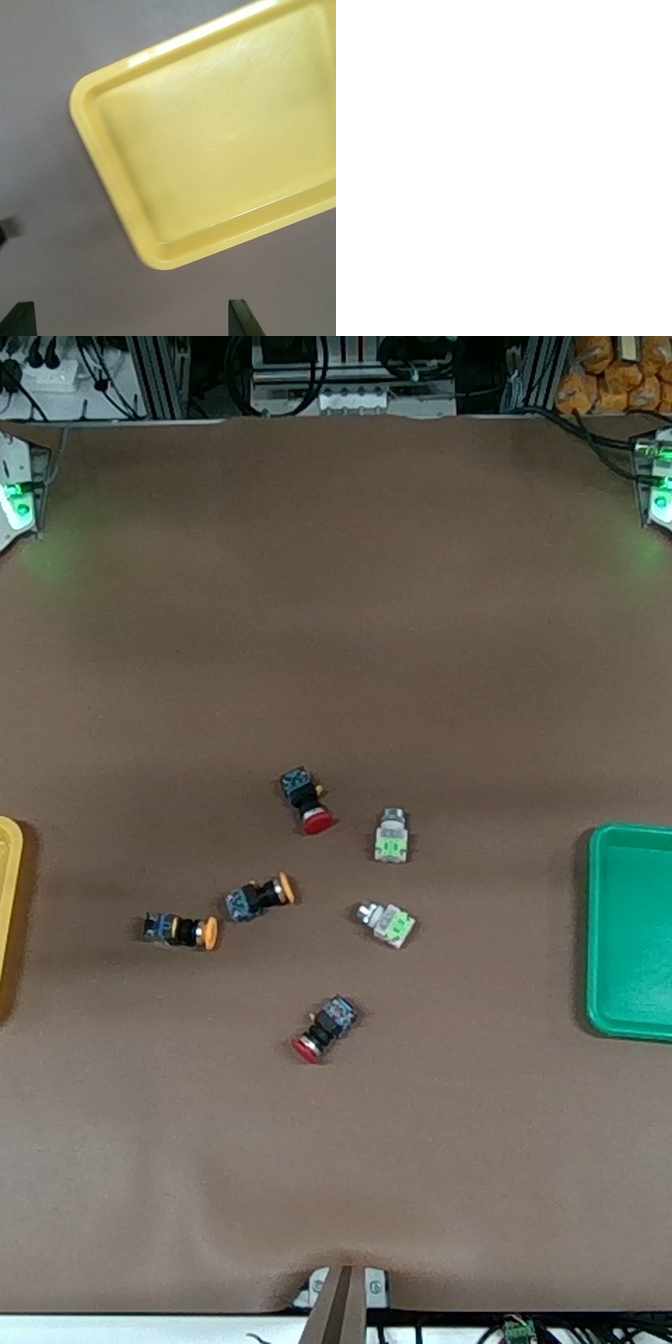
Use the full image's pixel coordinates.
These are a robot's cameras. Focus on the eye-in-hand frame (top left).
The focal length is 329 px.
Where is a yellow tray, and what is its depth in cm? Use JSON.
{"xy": [237, 135], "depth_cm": 41.2}
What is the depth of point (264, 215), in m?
0.43
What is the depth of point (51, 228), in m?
0.44
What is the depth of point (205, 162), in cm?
42.2
